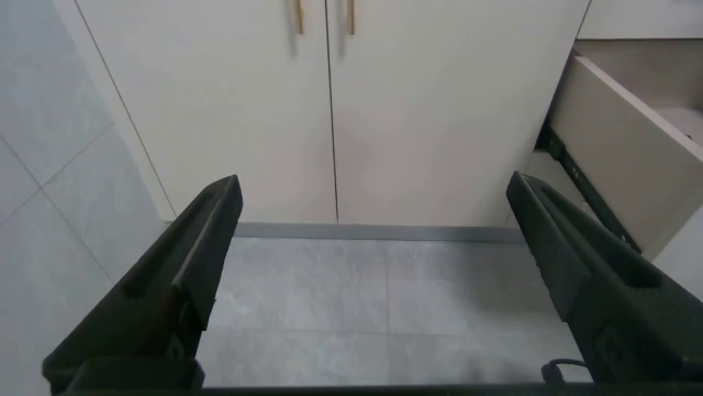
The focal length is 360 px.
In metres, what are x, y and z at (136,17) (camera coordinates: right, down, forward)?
(-0.321, -0.282, 0.541)

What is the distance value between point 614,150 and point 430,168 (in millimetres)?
306

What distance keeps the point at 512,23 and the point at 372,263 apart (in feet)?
1.886

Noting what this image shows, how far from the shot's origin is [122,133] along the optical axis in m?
0.683

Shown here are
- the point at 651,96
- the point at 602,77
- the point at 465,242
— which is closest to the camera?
the point at 602,77

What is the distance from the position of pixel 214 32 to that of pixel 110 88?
22.8 cm

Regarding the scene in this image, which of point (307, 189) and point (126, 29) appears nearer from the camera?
point (126, 29)

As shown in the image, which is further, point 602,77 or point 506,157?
point 506,157

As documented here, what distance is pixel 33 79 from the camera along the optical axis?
1.665ft

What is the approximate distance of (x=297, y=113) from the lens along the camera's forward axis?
643 millimetres

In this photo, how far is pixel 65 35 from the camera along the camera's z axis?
55.2 cm

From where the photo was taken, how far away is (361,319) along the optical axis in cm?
78.0

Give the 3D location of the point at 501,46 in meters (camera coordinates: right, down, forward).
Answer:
(0.233, -0.241, 0.551)

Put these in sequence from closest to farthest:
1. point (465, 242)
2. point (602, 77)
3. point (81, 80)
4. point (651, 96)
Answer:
1. point (602, 77)
2. point (81, 80)
3. point (651, 96)
4. point (465, 242)

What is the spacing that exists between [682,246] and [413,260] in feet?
1.771

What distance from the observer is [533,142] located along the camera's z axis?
0.661 meters

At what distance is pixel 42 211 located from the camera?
53.1 cm

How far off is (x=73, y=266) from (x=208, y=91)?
36.5 centimetres

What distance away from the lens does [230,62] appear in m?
0.582

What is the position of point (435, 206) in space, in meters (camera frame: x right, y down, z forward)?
(0.185, 0.005, 0.783)

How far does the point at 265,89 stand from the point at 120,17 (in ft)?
0.766

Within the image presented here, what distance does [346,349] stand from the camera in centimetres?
73.5
